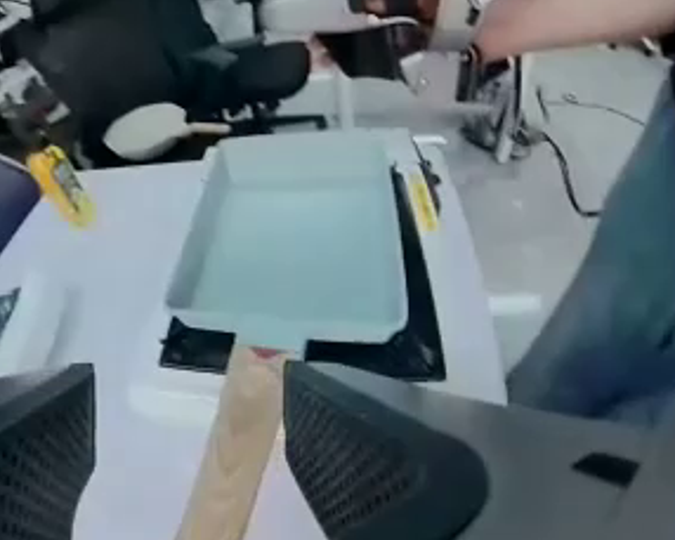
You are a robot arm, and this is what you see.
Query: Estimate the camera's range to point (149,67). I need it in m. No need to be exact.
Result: 1.04 metres
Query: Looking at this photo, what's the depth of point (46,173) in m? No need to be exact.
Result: 0.36 metres
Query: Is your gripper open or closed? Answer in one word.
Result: Open
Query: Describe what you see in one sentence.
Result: A square, pale blue-green pan with a wooden handle sits on a black burner on a white table, with my two dark gripper fingers in front, a black office chair behind and a person's arm and jeans at the right.
